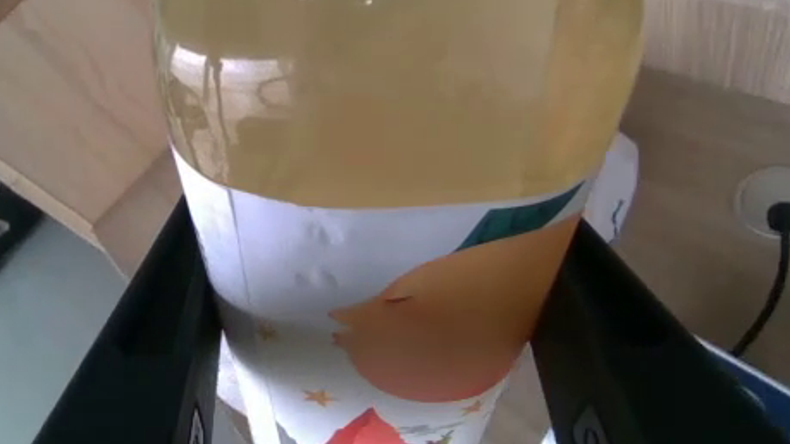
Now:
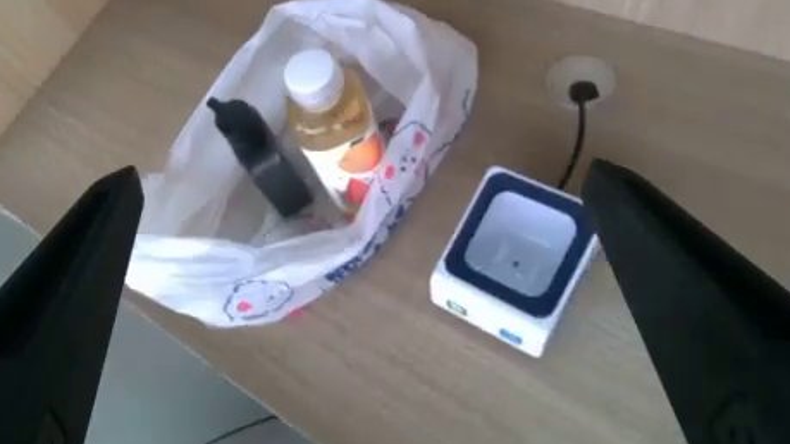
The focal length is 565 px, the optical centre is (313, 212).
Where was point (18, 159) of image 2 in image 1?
[135, 215]
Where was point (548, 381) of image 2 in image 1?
out of view
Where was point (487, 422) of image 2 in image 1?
out of view
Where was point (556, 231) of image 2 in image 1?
hidden
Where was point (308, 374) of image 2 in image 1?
out of view
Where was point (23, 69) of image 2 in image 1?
[154, 129]
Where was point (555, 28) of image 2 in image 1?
[752, 131]
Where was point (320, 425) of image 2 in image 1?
out of view
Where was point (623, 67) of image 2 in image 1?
out of view
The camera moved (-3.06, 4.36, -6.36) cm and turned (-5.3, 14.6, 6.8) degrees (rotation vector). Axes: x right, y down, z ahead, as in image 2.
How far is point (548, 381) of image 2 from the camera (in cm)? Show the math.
Match in image 1: out of view, so can't triangulate
Depth by eye ≈ 41.1 cm
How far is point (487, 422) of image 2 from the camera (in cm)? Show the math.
Match in image 1: out of view, so can't triangulate
Depth by eye ≈ 41.0 cm
